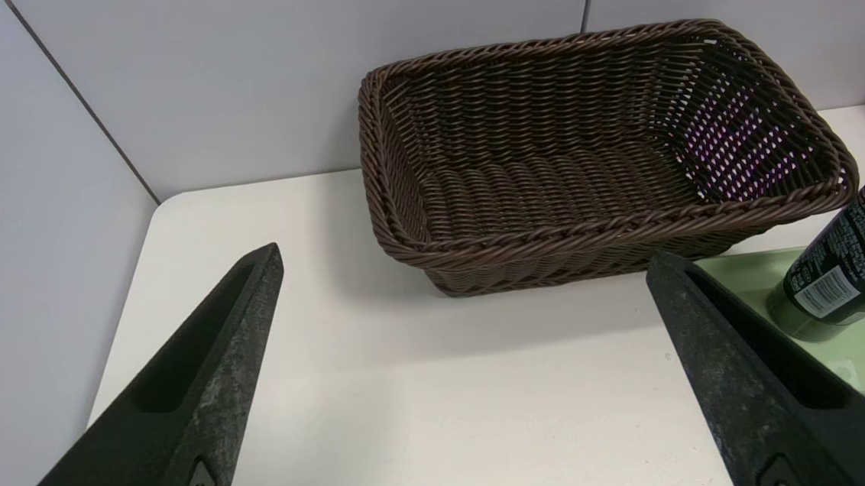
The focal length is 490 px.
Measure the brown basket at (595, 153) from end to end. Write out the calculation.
Actual size ≈ 30.0 cm
Opposite edges: (365, 185), (828, 125)
Size in pixels = √((828 − 365)² + (185 − 125)²) = 467 px
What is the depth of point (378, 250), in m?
0.41
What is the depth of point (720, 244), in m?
0.34
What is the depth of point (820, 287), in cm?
29.8
